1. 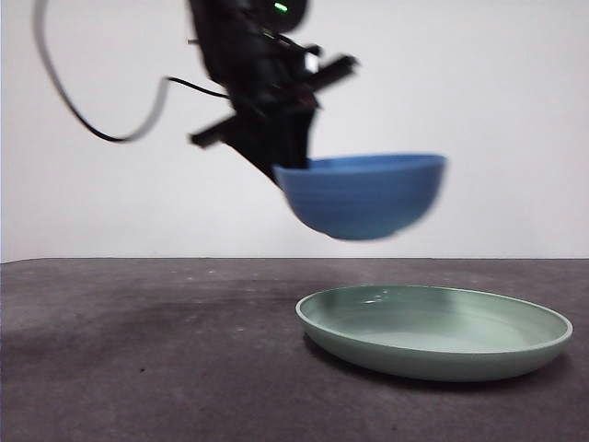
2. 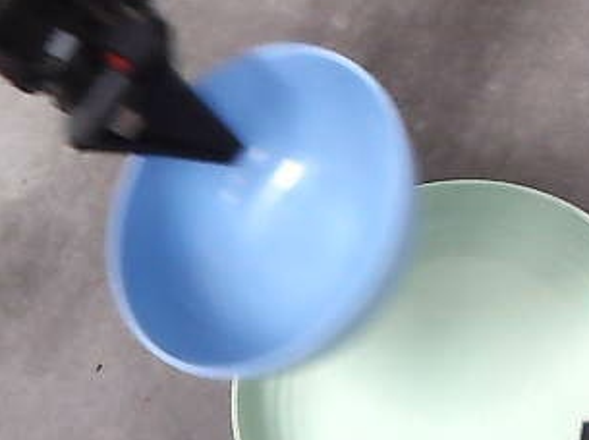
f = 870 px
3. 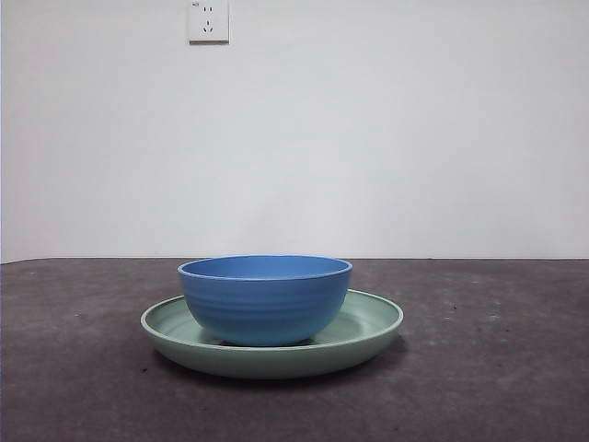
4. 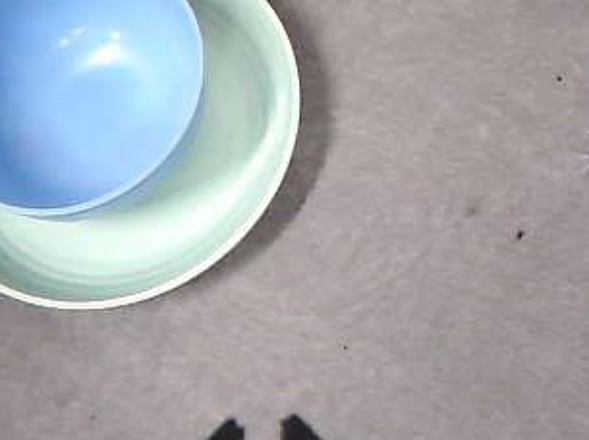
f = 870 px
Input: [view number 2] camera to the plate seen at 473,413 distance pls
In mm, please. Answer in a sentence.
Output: The plate seen at 473,413 sits 397 mm from the camera.
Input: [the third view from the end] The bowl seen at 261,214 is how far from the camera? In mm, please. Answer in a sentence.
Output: Along the camera's viewing axis, the bowl seen at 261,214 is 405 mm out.
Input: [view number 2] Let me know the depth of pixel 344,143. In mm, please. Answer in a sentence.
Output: Relative to the camera, pixel 344,143 sits at a depth of 378 mm.
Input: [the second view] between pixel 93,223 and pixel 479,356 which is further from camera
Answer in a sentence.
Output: For pixel 93,223 versus pixel 479,356, the deeper object is pixel 93,223.
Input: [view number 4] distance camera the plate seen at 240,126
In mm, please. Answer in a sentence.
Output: The plate seen at 240,126 appears at a camera distance of 437 mm.
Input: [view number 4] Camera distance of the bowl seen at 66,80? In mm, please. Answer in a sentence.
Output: From the lens, the bowl seen at 66,80 is about 457 mm away.
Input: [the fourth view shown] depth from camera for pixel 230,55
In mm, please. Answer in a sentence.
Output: The distance from the camera to pixel 230,55 is 446 mm.
